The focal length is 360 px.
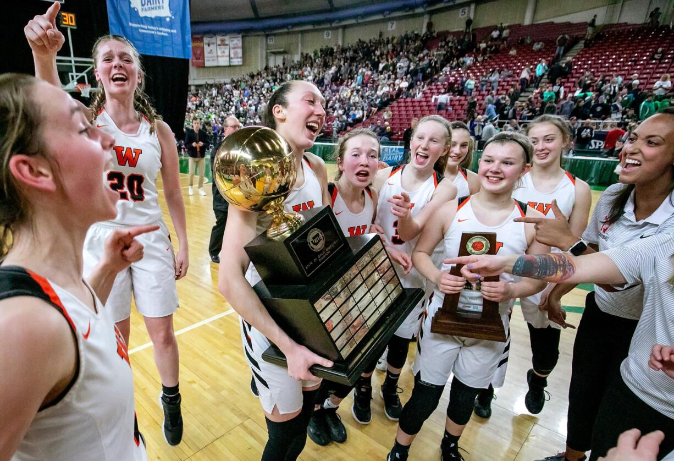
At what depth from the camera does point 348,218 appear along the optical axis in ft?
6.66

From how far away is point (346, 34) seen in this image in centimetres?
2344

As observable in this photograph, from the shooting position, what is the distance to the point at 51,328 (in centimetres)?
58

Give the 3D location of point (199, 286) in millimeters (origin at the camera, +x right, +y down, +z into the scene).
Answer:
(-1527, 627, 3992)

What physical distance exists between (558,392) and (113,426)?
2.72m

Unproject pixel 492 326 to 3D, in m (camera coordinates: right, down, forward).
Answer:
(0.67, 0.41, 1.54)

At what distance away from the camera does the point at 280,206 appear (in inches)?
46.0

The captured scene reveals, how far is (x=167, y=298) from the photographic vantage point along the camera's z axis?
6.18 ft

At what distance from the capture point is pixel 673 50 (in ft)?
37.8

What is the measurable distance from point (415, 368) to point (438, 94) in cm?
1507

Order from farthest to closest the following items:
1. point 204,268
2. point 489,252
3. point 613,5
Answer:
point 613,5 → point 204,268 → point 489,252

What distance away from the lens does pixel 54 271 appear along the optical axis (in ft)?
2.33

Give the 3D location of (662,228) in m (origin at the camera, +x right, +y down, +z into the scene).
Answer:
(1.23, -0.01, 1.36)

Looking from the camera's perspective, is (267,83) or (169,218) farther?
(267,83)

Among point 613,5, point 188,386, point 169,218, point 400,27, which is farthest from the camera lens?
point 400,27

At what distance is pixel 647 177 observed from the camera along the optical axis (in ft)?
4.80

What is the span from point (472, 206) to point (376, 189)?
2.57ft

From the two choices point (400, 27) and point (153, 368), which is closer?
point (153, 368)

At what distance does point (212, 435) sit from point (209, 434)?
0.02 metres

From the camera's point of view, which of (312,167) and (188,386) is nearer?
(312,167)

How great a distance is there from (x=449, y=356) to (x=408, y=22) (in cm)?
2339

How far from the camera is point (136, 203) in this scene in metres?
1.82

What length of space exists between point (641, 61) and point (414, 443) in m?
15.6
